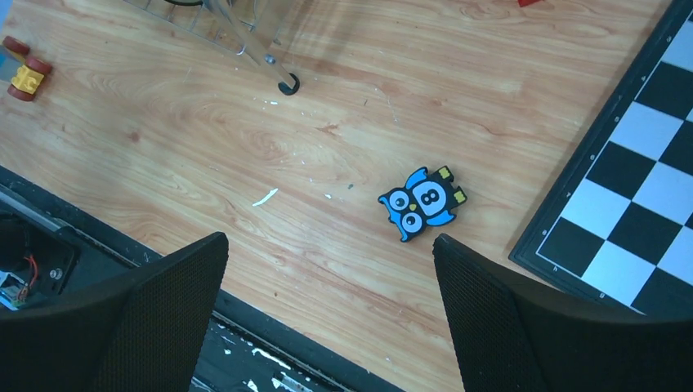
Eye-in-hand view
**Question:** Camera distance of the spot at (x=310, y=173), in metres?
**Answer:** The spot at (x=310, y=173) sits about 0.37 m away.

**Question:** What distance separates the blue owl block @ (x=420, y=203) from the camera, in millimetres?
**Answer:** That's 314 mm.

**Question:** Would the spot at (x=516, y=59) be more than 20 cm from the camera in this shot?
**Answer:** Yes.

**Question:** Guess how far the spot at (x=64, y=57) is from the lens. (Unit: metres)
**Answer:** Maybe 0.50 m.

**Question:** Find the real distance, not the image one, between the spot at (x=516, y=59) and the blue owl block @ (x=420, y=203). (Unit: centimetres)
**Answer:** ~16 cm

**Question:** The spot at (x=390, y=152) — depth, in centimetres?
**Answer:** I'd say 35 cm.

